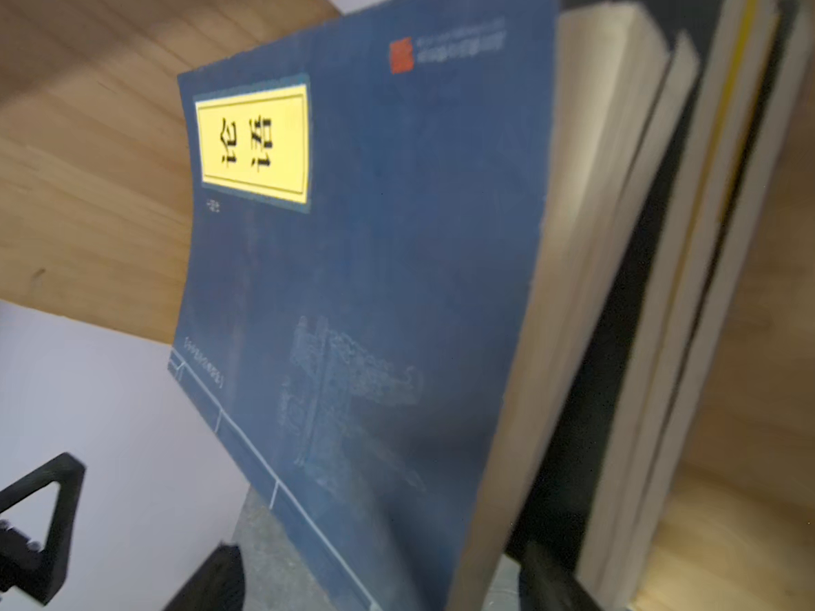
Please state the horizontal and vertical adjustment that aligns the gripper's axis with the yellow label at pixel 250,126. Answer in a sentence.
Shift 41mm to the left and 68mm up.
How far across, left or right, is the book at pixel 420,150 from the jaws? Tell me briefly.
Probably 10mm to the right.
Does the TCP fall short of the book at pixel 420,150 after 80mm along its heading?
No.
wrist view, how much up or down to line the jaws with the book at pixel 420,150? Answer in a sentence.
I'd say 71mm up.
